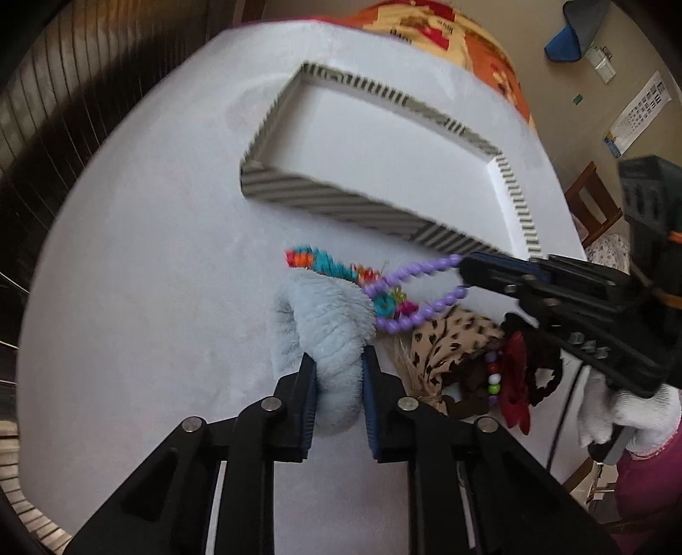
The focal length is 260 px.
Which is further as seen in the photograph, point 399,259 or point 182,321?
point 399,259

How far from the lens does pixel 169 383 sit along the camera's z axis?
12.6 cm

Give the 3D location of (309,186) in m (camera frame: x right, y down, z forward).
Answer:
(-0.022, -0.069, 0.173)

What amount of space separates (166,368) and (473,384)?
0.209 metres

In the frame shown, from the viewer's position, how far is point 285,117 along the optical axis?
0.749ft

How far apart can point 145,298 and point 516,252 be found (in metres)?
0.385

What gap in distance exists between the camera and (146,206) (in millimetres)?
155

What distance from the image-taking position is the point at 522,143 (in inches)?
15.80

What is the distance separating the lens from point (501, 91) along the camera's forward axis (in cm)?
38.7

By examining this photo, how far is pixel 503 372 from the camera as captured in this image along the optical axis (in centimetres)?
16.8

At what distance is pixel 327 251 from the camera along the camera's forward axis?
0.633 ft

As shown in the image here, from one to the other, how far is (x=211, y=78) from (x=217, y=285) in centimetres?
28.8

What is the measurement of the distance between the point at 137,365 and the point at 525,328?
1.048 feet

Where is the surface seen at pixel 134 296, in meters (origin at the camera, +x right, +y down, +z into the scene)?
(-0.136, 0.007, 0.134)

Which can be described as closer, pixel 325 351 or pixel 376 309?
pixel 325 351

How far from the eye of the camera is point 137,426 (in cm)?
10.7

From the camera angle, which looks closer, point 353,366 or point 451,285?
point 353,366
